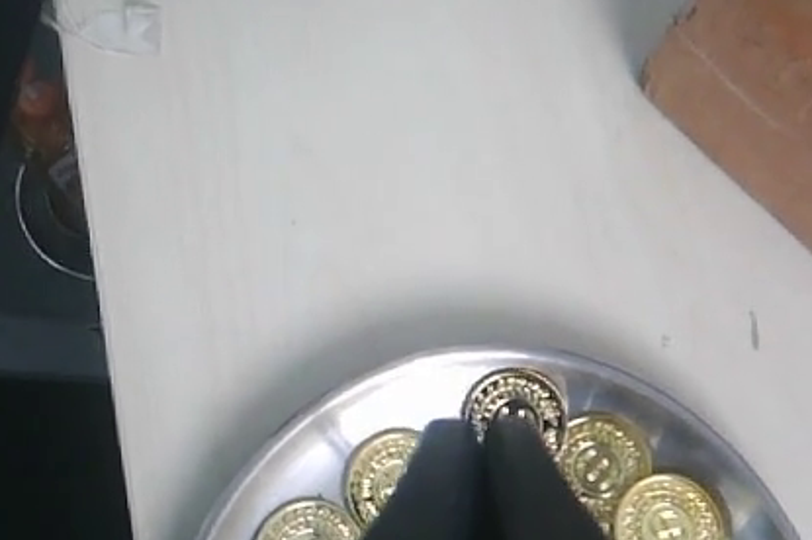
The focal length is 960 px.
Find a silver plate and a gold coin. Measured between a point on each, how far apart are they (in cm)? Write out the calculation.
Silver plate: at (419, 390), depth ≈ 32.2 cm
Gold coin: at (380, 462), depth ≈ 31.5 cm
Difference across the image ≈ 2.5 cm
Depth difference = 32.2 − 31.5 = 0.7 cm
Total distance = √(difference across the image² + depth difference²) = √(2.5² + 0.7²) = 2.6 cm
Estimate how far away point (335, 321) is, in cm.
33.5
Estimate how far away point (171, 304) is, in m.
0.33
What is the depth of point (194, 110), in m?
0.36
